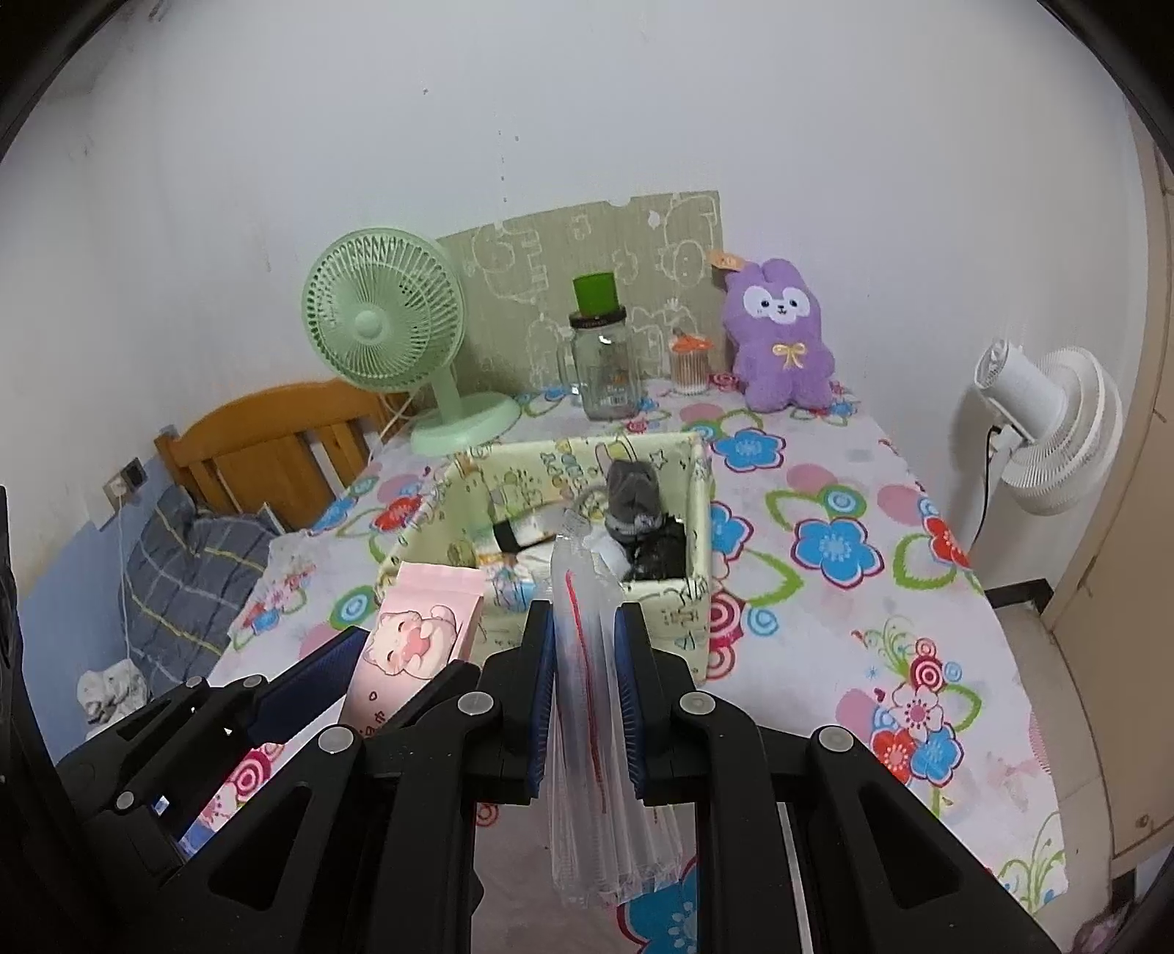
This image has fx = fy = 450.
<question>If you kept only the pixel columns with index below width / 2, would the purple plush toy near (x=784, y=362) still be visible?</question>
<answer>no</answer>
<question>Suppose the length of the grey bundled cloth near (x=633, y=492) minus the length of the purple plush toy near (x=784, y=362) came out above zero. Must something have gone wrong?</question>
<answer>yes</answer>
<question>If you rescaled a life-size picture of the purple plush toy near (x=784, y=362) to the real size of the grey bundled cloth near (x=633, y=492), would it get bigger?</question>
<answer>no</answer>
